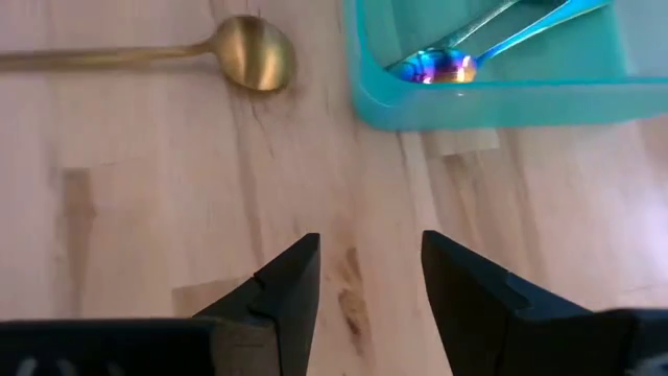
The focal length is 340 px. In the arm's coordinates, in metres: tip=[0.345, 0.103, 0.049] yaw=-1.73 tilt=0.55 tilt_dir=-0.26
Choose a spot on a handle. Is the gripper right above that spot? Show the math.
Handle: pixel (56, 59)
Spot straight below the gripper: (354, 247)
Error right in the picture ≈ -0.148 m
Error up in the picture ≈ 0.091 m
Picture right, in the arm's axes = (cos(yaw), sin(yaw)) = (cos(-1.73), sin(-1.73)) = (-0.159, -0.987)
Picture up, in the arm's axes = (-sin(yaw), cos(yaw)) = (0.987, -0.159)
Move = error right × picture right + error up × picture up = -0.148 × (-0.159, -0.987) + 0.091 × (0.987, -0.159) = (0.113, 0.132) m
New position = tip + move = (0.345, 0.103) + (0.113, 0.132) = (0.458, 0.235) m
Length of the move = √(0.113² + 0.132²) = 0.174 m
Lined up (within 0.02 m)? 0.174 ≥ 0.02, so no
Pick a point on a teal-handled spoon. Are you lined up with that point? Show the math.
Teal-handled spoon: pixel (439, 64)
Spot straight below the gripper: (354, 247)
Error right in the picture ≈ 0.044 m
Error up in the picture ≈ 0.095 m
Picture right, in the arm's axes = (cos(yaw), sin(yaw)) = (cos(-1.73), sin(-1.73)) = (-0.159, -0.987)
Picture up, in the arm's axes = (-sin(yaw), cos(yaw)) = (0.987, -0.159)
Move = error right × picture right + error up × picture up = 0.044 × (-0.159, -0.987) + 0.095 × (0.987, -0.159) = (0.087, -0.059) m
New position = tip + move = (0.345, 0.103) + (0.087, -0.059) = (0.432, 0.044) m
Length of the move = √(0.087² + (-0.059)²) = 0.105 m
Lined up (within 0.02 m)? 0.105 ≥ 0.02, so no
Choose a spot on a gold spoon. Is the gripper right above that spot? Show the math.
Gold spoon: pixel (248, 45)
Spot straight below the gripper: (354, 247)
Error right in the picture ≈ -0.055 m
Error up in the picture ≈ 0.102 m
Picture right, in the arm's axes = (cos(yaw), sin(yaw)) = (cos(-1.73), sin(-1.73)) = (-0.159, -0.987)
Picture up, in the arm's axes = (-sin(yaw), cos(yaw)) = (0.987, -0.159)
Move = error right × picture right + error up × picture up = -0.055 × (-0.159, -0.987) + 0.102 × (0.987, -0.159) = (0.109, 0.038) m
New position = tip + move = (0.345, 0.103) + (0.109, 0.038) = (0.454, 0.141) m
Length of the move = √(0.109² + 0.038²) = 0.115 m
Lined up (within 0.02 m)? 0.115 ≥ 0.02, so no
